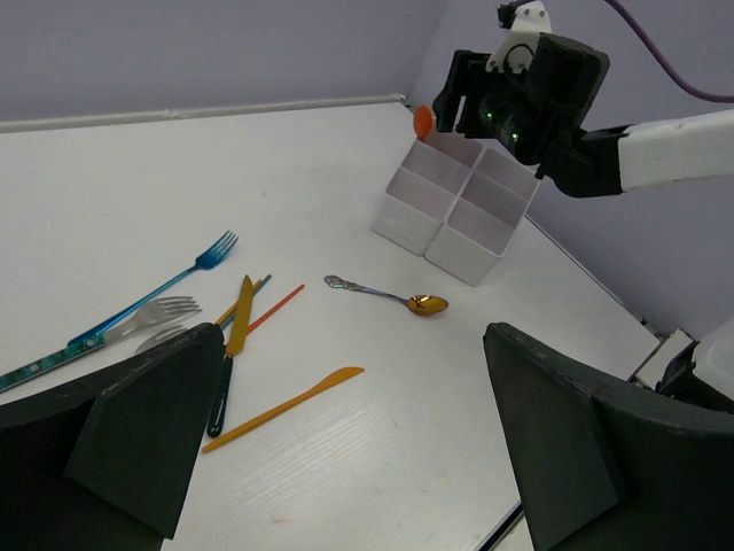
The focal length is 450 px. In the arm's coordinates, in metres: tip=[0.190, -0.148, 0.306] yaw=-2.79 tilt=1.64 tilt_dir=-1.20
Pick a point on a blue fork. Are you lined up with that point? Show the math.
Blue fork: at (173, 281)
Spot straight below the gripper: (244, 547)
Error right in the image ≈ -0.124 m
Error up in the image ≈ 0.251 m
Image right, in the arm's axes = (cos(yaw), sin(yaw)) = (cos(-2.79), sin(-2.79)) = (-0.939, -0.344)
Image up, in the arm's axes = (-sin(yaw), cos(yaw)) = (0.344, -0.939)
Move = error right × image right + error up × image up = -0.124 × (-0.939, -0.344) + 0.251 × (0.344, -0.939) = (0.203, -0.193) m
New position = tip + move = (0.190, -0.148) + (0.203, -0.193) = (0.393, -0.341) m
Length of the move = √(0.203² + (-0.193)²) = 0.280 m
Lined up (within 0.02 m)? 0.280 ≥ 0.02, so no
